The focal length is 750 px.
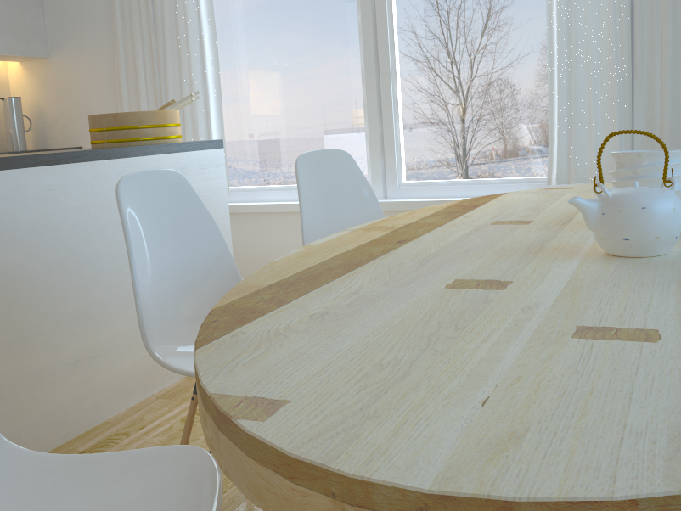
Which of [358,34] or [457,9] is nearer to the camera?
[457,9]

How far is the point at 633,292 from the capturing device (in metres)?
1.02

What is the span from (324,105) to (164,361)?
2.88 meters

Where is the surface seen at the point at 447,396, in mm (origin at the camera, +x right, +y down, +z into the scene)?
(97, 128, 690)

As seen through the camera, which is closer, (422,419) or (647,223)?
(422,419)

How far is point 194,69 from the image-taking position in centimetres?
441

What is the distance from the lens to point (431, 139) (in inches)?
161

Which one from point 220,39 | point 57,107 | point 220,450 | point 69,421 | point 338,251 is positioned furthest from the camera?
point 57,107

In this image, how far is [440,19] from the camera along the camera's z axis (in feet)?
12.9

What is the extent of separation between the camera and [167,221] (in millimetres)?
1864

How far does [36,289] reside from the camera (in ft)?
7.88

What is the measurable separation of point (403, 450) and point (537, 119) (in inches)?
137

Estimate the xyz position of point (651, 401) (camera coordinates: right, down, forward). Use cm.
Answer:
(27, 12, 64)

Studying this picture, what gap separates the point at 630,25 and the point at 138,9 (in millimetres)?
2849

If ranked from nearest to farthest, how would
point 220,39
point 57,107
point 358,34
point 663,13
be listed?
1. point 663,13
2. point 358,34
3. point 220,39
4. point 57,107

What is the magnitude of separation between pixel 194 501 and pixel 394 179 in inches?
127

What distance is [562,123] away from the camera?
3.60 m

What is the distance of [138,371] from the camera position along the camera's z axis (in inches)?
112

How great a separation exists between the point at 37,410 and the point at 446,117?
2.53 metres

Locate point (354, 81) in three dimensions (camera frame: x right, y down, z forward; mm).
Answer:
(79, -987, 4205)

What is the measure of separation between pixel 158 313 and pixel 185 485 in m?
0.66

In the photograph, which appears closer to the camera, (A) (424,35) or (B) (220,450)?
(B) (220,450)

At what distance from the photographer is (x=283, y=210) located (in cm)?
439
